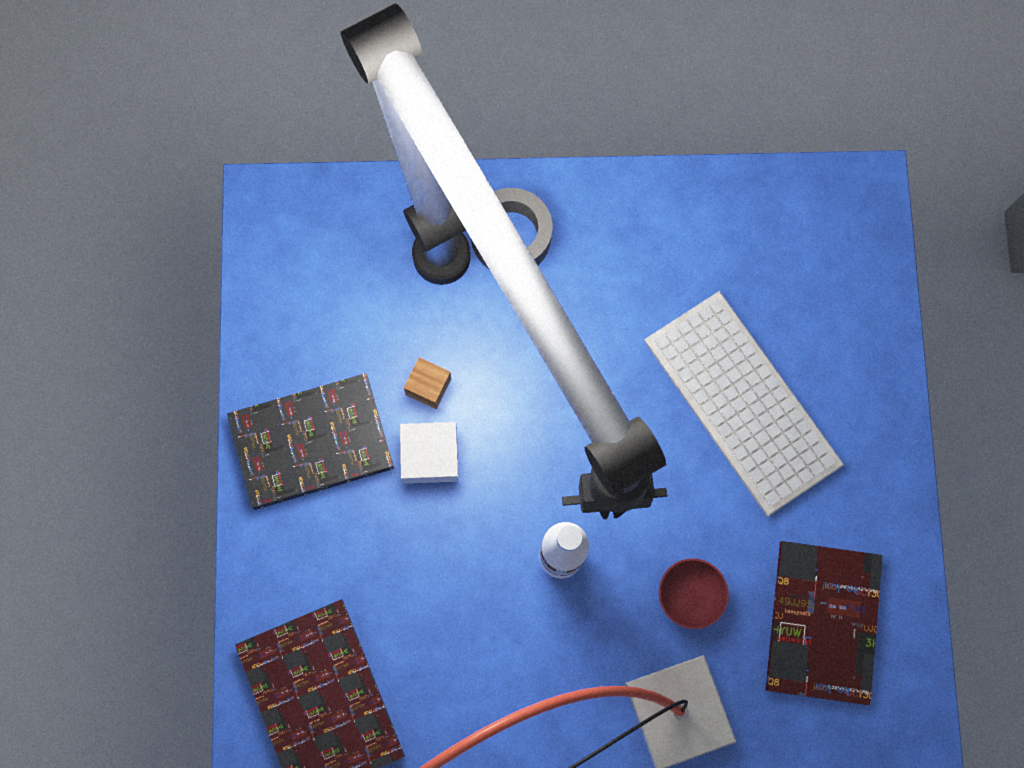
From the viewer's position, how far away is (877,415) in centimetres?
199.0

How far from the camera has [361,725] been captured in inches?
73.64

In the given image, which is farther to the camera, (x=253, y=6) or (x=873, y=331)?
(x=253, y=6)

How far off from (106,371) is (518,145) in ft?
3.056

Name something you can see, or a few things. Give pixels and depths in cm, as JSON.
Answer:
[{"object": "bottle", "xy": [563, 550], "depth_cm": 173.8}, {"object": "keyboard", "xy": [743, 403], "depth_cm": 197.4}]

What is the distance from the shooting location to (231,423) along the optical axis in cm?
195.1

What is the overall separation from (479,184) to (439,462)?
50.3cm

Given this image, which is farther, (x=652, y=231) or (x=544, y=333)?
(x=652, y=231)

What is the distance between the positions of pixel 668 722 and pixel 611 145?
1365 mm

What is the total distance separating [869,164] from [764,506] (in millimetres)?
537

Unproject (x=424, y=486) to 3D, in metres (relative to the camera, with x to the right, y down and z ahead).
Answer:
(-0.121, 0.142, 1.960)

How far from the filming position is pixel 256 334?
200.5cm

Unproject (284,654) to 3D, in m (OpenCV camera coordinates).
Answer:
(-0.304, 0.362, 1.890)

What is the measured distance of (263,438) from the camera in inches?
76.66

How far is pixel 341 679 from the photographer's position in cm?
188.3

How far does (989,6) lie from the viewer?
2.943 meters

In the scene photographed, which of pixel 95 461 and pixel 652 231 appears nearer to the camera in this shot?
pixel 652 231

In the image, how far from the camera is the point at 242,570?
6.338ft
